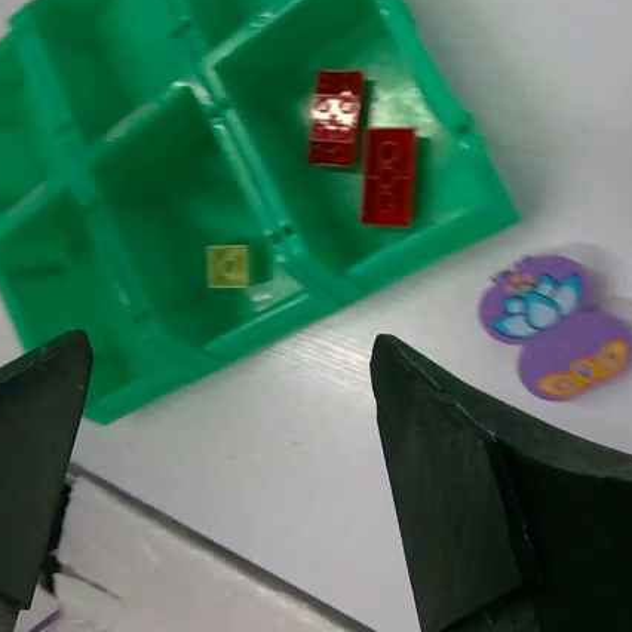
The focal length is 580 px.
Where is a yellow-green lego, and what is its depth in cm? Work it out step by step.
Position in the image: (229, 266)
Edges: (228, 245), (228, 288)
Size in the image = 288 - 245 = 43 px
Real size ≈ 3.2 cm
Depth = focal length × real size / size in the image = 580 × 3.2 / 43 = 43.2 cm
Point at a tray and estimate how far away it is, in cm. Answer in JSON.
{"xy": [163, 383], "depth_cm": 45.4}
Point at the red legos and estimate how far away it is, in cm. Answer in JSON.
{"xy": [389, 178], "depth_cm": 38.2}
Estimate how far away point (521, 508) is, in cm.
6.5
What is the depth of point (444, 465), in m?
0.091
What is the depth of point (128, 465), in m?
0.523
